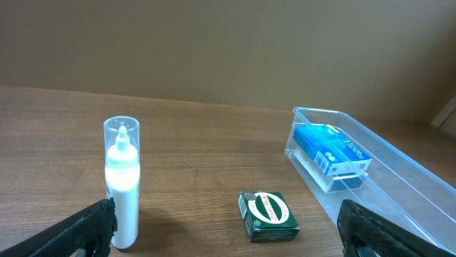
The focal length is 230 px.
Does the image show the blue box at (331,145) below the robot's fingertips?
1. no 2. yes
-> 1
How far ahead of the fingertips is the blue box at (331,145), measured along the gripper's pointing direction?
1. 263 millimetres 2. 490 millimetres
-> 1
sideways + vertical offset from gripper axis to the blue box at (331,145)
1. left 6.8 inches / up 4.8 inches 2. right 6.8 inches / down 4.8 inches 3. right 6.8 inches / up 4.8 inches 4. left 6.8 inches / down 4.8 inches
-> 2
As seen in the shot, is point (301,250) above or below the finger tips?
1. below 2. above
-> 1
